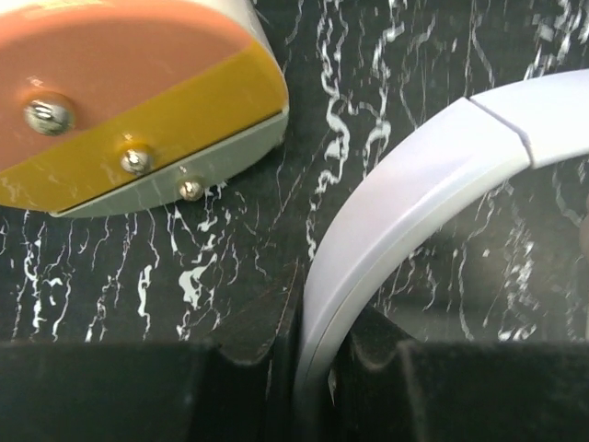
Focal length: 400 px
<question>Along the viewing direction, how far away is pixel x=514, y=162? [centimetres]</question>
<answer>I'd say 6.2 centimetres.</answer>
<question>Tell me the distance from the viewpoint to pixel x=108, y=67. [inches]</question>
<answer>About 8.2 inches.</answer>
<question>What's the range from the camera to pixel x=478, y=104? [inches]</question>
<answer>Its depth is about 2.9 inches.</answer>
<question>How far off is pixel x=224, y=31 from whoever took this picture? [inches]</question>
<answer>That's 8.5 inches.</answer>
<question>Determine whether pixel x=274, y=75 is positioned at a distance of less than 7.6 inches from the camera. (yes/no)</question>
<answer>no</answer>
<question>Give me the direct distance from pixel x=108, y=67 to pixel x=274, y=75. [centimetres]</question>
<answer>~10.2 centimetres</answer>
